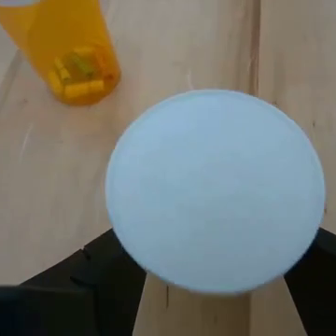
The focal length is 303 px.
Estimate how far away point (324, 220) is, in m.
0.120
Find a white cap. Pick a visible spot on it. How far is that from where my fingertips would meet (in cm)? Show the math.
Where the fingertips would meet: at (215, 221), depth ~ 10.9 cm
White cap: at (172, 271), depth ~ 5.6 cm
Forward = object depth - fingertip depth = 5.6 - 10.9 = -5.3 cm
Right of the fingertips ~ -1.3 cm
Down from the fingertips ~ 0.0 cm
Straight-line distance = sqrt(forward**2 + right**2 + down**2) = sqrt((-5.3)**2 + (-1.3)**2 + 0.0**2) = 5.5 cm
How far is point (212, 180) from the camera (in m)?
0.061
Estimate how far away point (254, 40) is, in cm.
16.5
